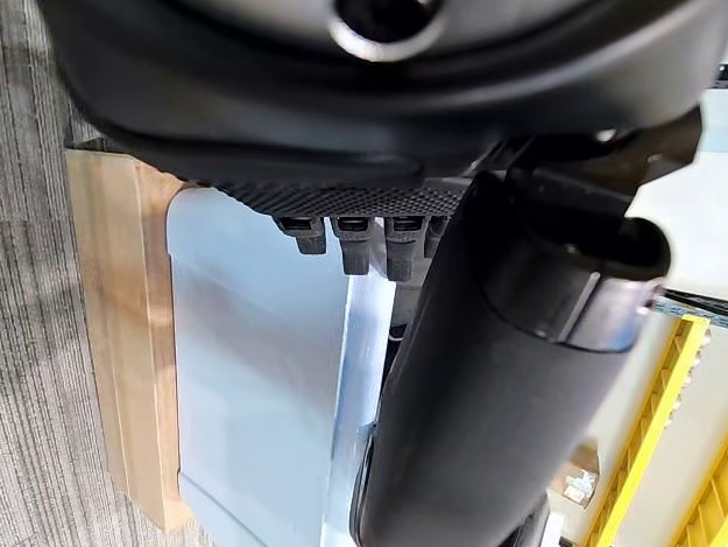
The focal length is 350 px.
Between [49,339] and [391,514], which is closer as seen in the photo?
[391,514]

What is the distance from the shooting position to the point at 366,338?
24.7cm

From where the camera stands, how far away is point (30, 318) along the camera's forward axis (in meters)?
0.501

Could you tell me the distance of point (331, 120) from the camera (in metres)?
0.049

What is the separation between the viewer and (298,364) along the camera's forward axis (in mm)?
309

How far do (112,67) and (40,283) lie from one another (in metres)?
0.613

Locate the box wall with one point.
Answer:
[249,364]

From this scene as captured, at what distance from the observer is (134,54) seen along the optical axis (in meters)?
0.045

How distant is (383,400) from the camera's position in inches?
3.55

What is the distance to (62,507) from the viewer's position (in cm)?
56.5

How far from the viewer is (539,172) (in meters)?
0.053

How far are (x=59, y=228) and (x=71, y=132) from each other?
0.127m

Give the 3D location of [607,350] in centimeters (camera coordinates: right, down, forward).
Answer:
(3.9, 1.2, 5.4)

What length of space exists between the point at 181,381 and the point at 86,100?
50.1cm

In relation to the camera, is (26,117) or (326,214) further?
(26,117)

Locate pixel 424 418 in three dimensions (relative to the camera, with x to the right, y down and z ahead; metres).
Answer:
(0.013, 0.030, 0.072)

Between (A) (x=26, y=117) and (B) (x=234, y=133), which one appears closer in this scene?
(B) (x=234, y=133)

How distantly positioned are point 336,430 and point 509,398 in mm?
246
